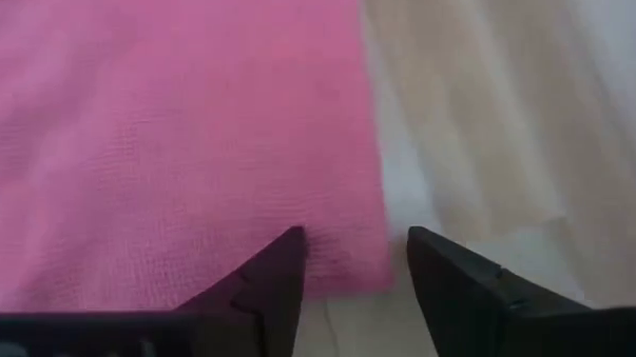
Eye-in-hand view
### Quick one: pixel (177, 34) nearer the lens than pixel (545, 345)?
No.

### Do you think pixel (489, 314) or pixel (616, 227) is closer to the camera?
Pixel (489, 314).

